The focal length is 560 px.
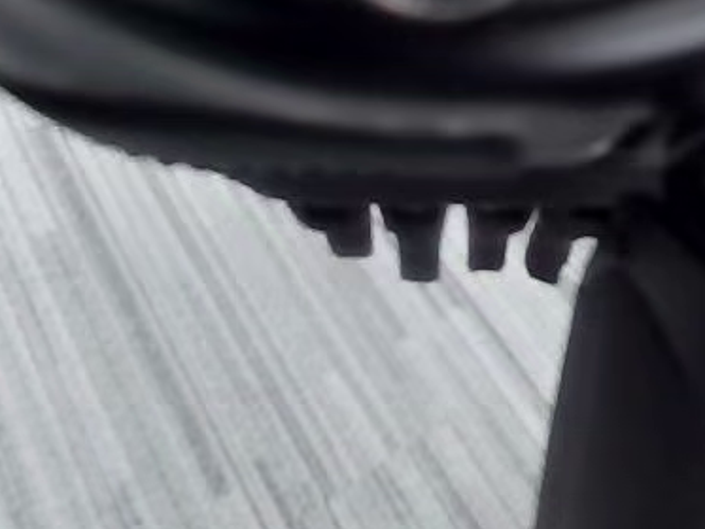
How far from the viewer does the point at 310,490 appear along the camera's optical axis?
0.48 metres

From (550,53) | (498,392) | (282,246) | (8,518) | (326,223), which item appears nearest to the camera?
(550,53)

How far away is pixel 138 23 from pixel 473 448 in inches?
20.32

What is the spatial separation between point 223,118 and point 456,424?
0.51 m

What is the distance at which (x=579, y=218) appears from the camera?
0.07 meters

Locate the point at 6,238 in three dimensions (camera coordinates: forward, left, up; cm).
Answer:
(56.9, 29.5, 2.0)

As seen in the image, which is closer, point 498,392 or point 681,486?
point 681,486

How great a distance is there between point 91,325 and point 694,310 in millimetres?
555

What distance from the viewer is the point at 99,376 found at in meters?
0.51

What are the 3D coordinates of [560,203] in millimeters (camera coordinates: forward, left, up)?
(54, -21, 6)

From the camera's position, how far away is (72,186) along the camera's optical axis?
0.60 metres

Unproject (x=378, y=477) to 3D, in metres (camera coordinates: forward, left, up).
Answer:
(0.488, -0.023, -0.186)

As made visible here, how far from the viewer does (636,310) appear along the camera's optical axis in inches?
1.82

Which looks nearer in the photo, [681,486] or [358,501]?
[681,486]

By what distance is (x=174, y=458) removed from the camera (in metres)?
0.48

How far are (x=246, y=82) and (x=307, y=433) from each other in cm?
48.7

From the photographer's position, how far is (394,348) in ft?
1.81

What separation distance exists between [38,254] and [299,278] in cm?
22.0

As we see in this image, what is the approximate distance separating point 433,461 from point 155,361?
255 mm

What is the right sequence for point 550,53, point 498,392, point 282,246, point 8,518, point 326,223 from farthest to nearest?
1. point 282,246
2. point 498,392
3. point 8,518
4. point 326,223
5. point 550,53

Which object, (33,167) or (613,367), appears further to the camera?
(33,167)

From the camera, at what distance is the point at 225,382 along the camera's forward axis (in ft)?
1.70

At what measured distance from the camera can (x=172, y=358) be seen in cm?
52.7
